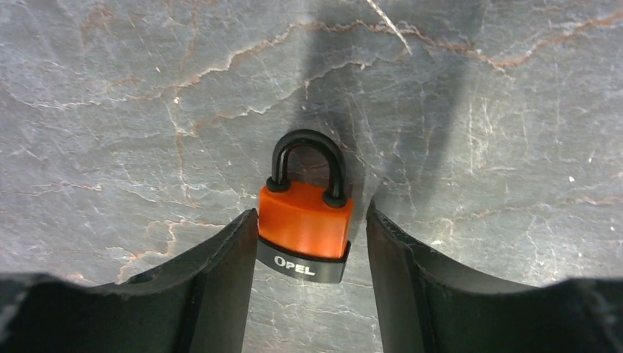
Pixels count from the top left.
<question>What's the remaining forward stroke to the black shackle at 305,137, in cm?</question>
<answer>1.3 cm.</answer>
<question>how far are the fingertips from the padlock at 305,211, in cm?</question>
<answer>1.6 cm.</answer>
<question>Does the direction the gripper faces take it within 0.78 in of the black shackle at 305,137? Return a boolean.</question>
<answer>False</answer>
